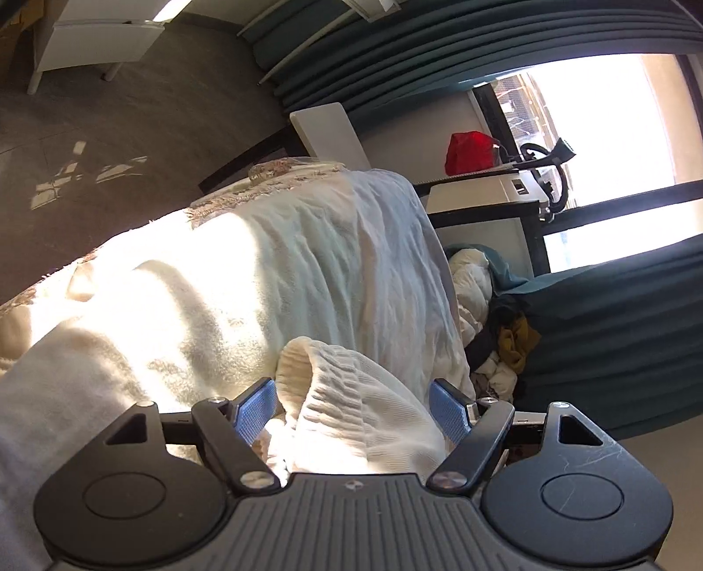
**Question:** So is the grey floor @ <110, 132> further from the camera than 40 centimetres, would you say?
A) No
B) Yes
**Answer:** B

**Question:** which one closer to camera, the spot at <588, 243> or the spot at <227, 88>?
A) the spot at <588, 243>
B) the spot at <227, 88>
**Answer:** B

**Question:** depth of the spot at <570, 433>
A) 33.0 centimetres
B) 7.6 centimetres
C) 3.6 centimetres
D) 15.8 centimetres
**Answer:** B

**Question:** Verify: the spot at <171, 138> has smaller depth from the camera than the spot at <549, 331>.
A) No
B) Yes
**Answer:** B

**Question:** How far does the camera sit from the spot at <507, 144>?
A) 130.8 centimetres
B) 65.3 centimetres
C) 32.6 centimetres
D) 16.3 centimetres
**Answer:** A

